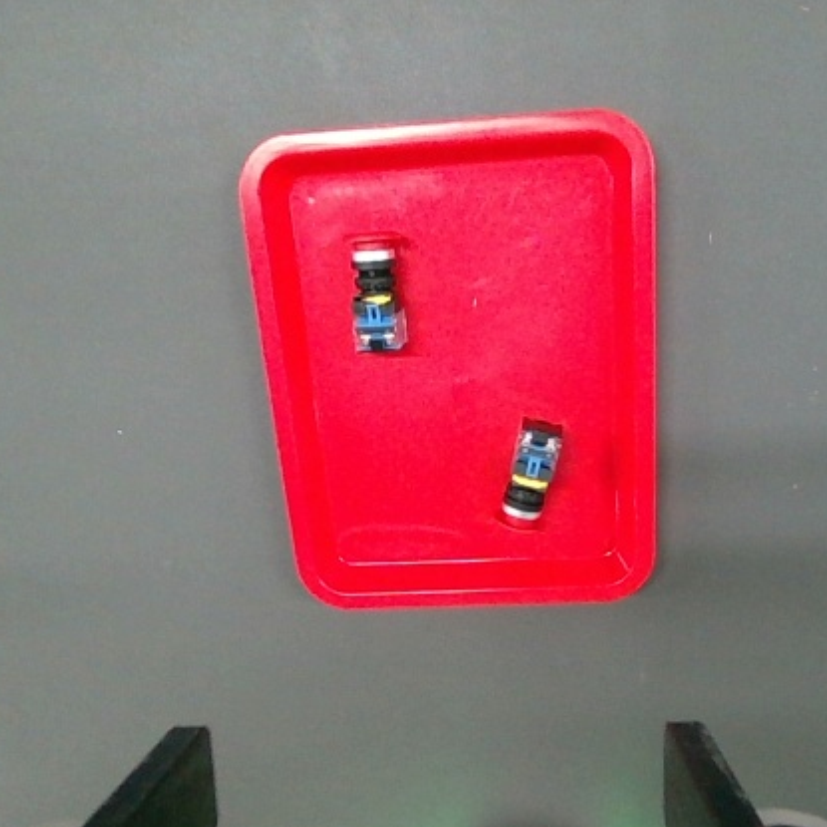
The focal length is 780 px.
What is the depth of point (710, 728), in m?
0.634
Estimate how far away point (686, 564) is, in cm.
58.9
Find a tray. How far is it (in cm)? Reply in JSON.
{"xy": [517, 220], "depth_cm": 51.7}
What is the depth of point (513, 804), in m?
0.671
